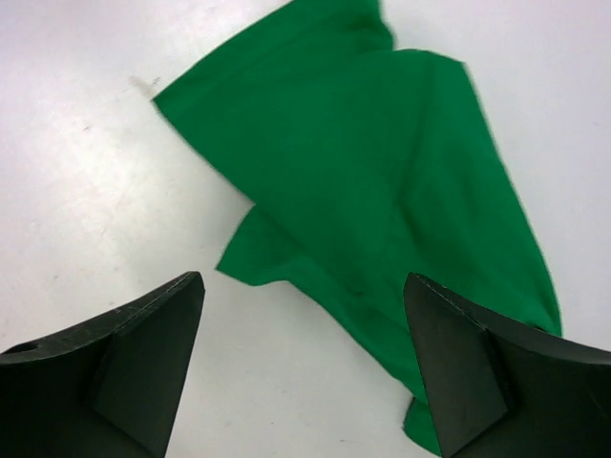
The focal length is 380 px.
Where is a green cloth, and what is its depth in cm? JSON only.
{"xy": [357, 143], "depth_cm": 23.4}
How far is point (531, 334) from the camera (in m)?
0.083
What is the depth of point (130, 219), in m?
0.256
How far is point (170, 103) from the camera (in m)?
0.244
